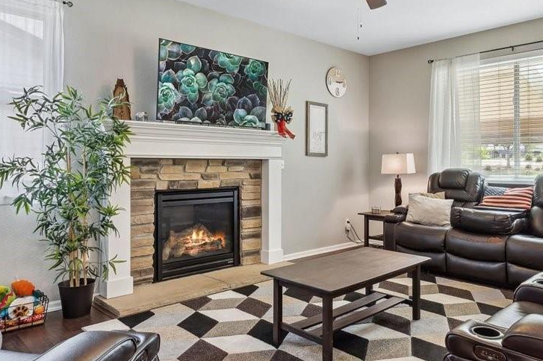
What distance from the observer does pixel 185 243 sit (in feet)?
13.4

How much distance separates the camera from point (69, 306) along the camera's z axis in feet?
10.1

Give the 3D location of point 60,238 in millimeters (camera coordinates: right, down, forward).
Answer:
(-1524, 415, 3072)

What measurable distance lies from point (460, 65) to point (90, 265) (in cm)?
454

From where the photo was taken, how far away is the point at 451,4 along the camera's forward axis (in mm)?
3856

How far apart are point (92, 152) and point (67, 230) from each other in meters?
0.63

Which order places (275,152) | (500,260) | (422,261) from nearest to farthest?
(422,261) < (500,260) < (275,152)

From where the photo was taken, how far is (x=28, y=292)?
119 inches

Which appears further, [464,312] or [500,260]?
[500,260]

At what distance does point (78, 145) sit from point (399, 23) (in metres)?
3.47

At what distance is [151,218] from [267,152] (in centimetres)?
140

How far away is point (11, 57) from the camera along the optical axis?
3008 mm

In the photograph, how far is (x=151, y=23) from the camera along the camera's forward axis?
375cm

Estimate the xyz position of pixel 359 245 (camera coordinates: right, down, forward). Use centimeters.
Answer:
(120, 87, 556)

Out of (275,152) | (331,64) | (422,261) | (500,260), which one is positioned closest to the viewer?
(422,261)

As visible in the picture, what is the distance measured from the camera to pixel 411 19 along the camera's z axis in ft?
14.0

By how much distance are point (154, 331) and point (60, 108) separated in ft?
5.51

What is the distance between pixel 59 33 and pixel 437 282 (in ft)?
12.9

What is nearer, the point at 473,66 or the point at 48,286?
the point at 48,286

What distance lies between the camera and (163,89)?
3.60 m

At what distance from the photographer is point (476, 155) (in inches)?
189

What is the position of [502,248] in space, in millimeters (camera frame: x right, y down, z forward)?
(2078, 605, 3642)
